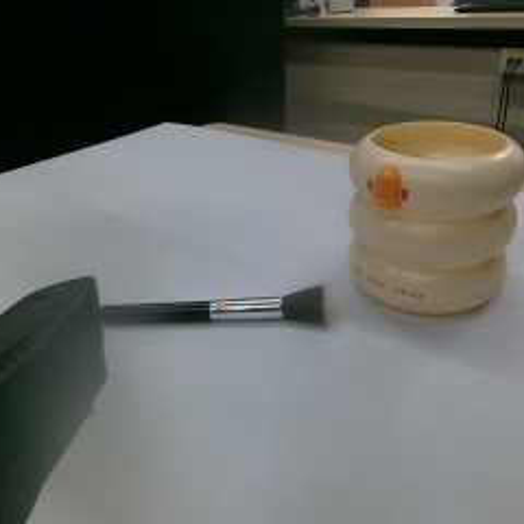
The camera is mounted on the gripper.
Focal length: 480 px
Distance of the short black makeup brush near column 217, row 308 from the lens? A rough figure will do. 30 centimetres or so.
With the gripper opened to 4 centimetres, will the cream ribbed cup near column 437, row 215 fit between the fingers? no
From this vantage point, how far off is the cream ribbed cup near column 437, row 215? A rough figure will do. It's about 25 centimetres away.
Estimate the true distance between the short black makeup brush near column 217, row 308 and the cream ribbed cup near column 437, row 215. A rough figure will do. Around 14 centimetres, point to point.
